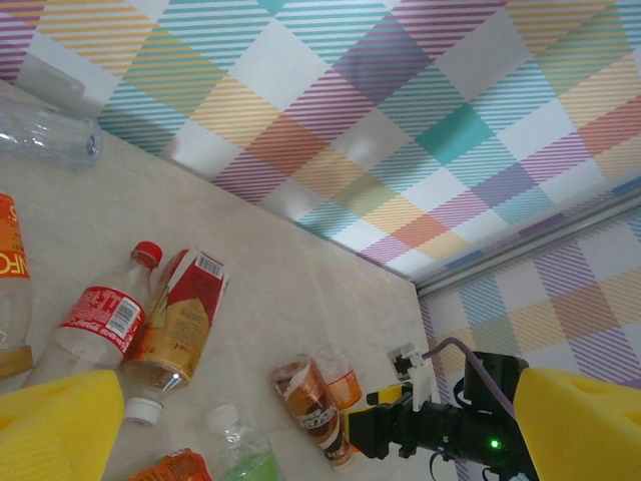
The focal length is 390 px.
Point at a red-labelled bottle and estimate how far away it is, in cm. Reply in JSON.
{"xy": [96, 333], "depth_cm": 33.3}
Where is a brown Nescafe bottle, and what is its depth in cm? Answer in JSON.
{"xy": [298, 383], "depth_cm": 47.4}
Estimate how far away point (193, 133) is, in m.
0.532
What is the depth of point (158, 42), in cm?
42.6
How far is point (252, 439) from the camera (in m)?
0.453
